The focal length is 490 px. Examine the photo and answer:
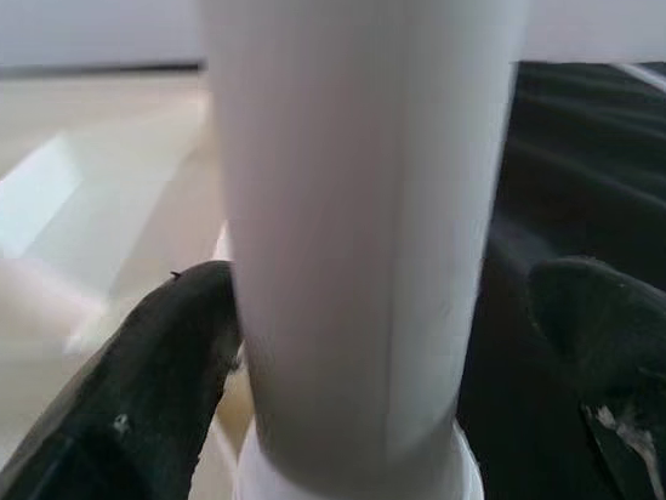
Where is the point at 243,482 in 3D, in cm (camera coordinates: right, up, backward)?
(-1.6, -4.2, -9.1)

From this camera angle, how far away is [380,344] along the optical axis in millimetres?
64

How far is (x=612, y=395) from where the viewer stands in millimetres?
68

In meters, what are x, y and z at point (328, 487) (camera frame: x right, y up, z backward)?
(-0.001, -0.037, -0.077)

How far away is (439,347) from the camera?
0.07 meters

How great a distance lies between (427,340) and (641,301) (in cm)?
3.3

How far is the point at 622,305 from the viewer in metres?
0.07

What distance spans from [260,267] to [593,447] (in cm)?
6.6

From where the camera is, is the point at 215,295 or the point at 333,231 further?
the point at 215,295

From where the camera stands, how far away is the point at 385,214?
0.183ft

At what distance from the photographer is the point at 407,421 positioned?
71 millimetres

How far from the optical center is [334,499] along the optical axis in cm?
7.7

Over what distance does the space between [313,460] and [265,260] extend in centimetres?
3.4

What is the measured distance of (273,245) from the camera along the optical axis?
0.06 m

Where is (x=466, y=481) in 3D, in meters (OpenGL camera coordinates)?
(0.024, -0.041, -0.088)

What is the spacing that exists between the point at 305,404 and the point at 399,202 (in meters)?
0.03

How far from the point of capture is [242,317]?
0.07 m

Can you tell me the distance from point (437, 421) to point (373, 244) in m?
0.03
